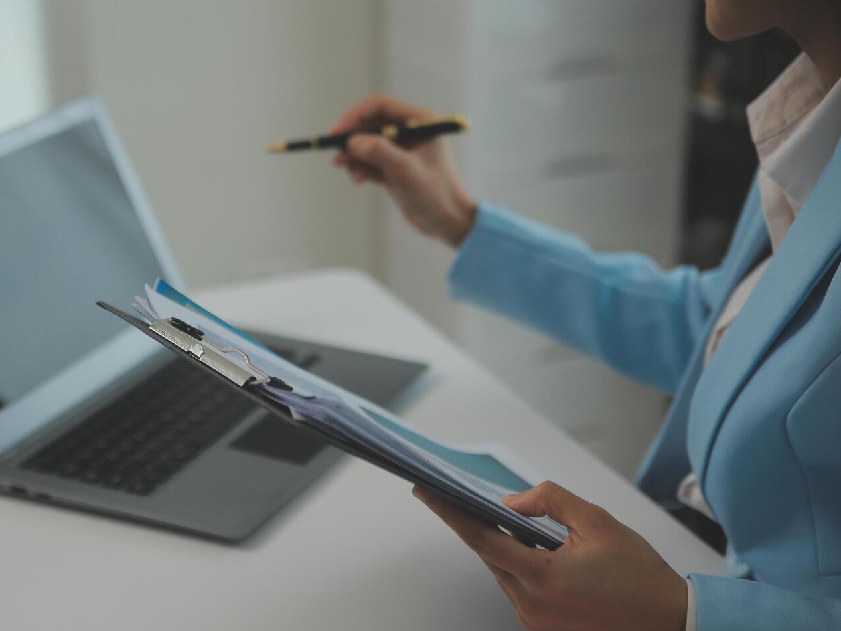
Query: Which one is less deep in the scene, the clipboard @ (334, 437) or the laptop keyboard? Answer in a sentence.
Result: Looking at the clipboard @ (334, 437) and the laptop keyboard, the camera sits closer to the clipboard.
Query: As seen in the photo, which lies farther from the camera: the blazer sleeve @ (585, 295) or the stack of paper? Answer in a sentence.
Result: Between the blazer sleeve @ (585, 295) and the stack of paper, the object deeper in the scene is the blazer sleeve.
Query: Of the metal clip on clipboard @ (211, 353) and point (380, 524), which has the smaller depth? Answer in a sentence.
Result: Comparing the metal clip on clipboard @ (211, 353) and point (380, 524), the smaller distance from the camera belongs to the metal clip on clipboard @ (211, 353).
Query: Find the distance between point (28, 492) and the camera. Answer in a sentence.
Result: The estimated depth of point (28, 492) from the camera is 1097 mm.
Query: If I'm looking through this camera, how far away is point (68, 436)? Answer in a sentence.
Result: In this image, the depth of point (68, 436) is roughly 1152 mm.
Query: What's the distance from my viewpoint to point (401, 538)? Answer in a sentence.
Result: The distance from the camera to point (401, 538) comes out to 1047 mm.
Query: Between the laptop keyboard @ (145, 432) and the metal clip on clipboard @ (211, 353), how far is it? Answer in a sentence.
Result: Measured in 3D, the distance from the metal clip on clipboard @ (211, 353) to the laptop keyboard @ (145, 432) is 317 mm.
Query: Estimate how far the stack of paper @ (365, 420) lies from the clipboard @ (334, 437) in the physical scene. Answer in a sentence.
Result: The clipboard @ (334, 437) and the stack of paper @ (365, 420) are 20 mm apart.
